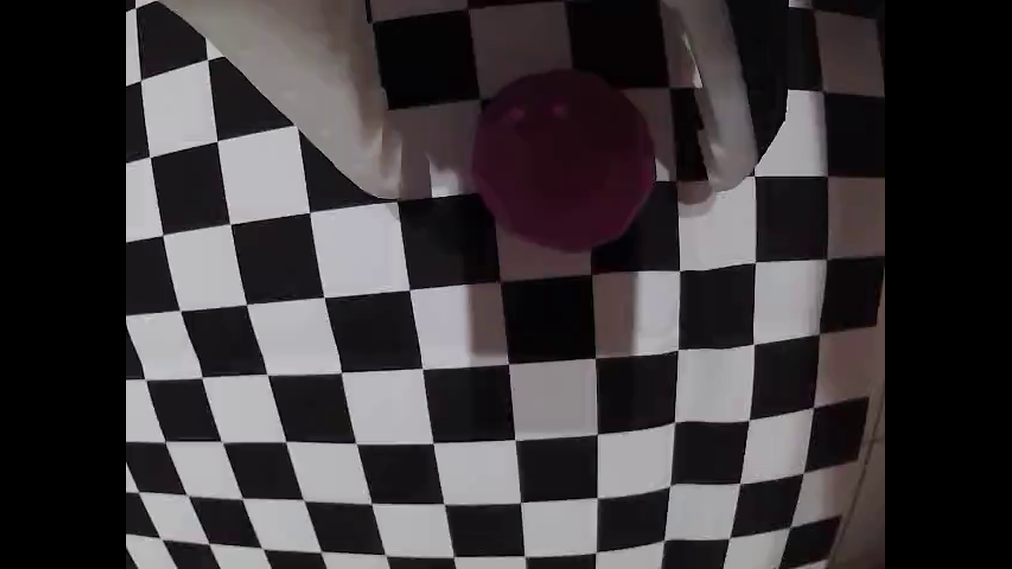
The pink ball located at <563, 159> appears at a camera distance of 10.7 centimetres.
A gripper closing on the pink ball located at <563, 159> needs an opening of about 3.3 centimetres.
